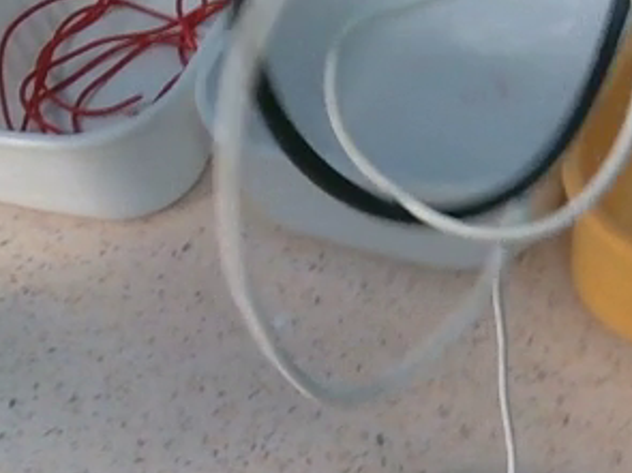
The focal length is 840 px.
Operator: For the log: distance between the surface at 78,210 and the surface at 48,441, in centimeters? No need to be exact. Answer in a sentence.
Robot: From the surface at 78,210 to the surface at 48,441 it is 12 centimeters.
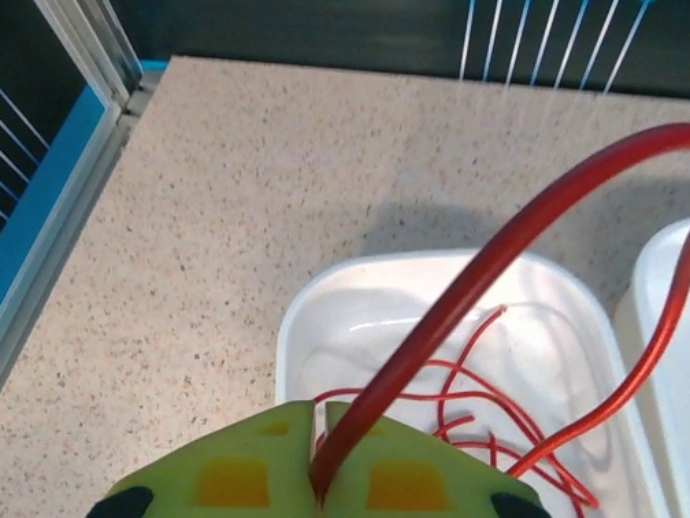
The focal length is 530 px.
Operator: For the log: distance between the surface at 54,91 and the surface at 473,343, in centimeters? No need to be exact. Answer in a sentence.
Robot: From the surface at 54,91 to the surface at 473,343 it is 40 centimeters.
